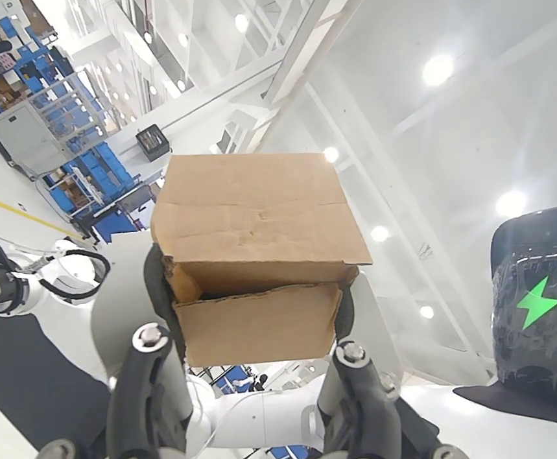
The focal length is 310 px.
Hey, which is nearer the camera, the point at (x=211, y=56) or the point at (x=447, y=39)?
point at (x=447, y=39)

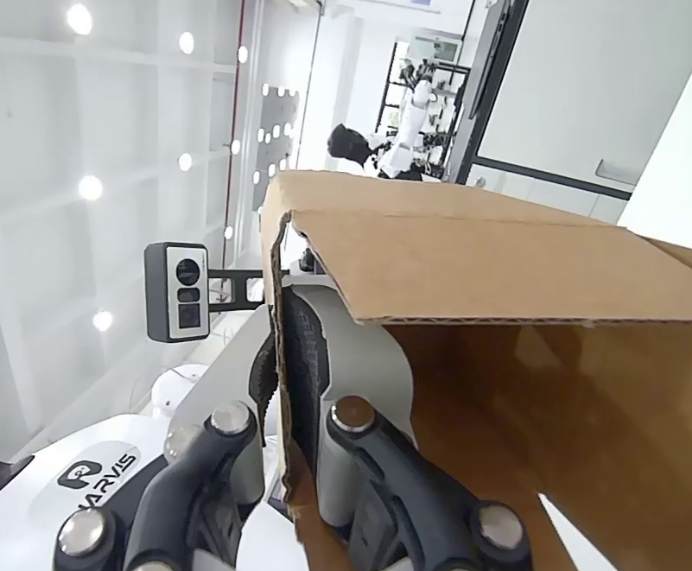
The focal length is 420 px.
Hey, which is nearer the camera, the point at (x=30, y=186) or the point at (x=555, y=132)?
point at (x=555, y=132)

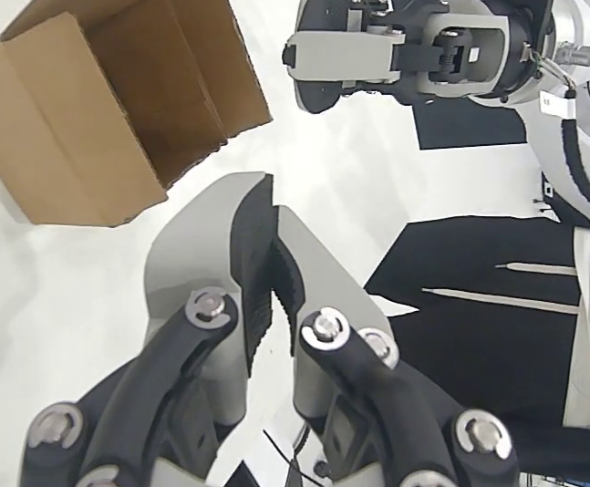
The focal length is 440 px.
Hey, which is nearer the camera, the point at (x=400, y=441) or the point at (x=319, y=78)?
point at (x=400, y=441)

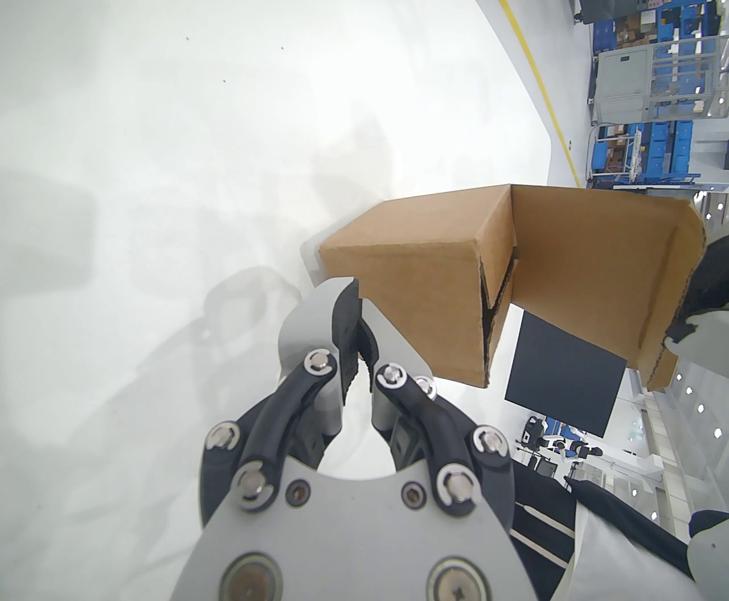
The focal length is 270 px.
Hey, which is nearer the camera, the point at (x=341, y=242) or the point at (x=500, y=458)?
point at (x=500, y=458)

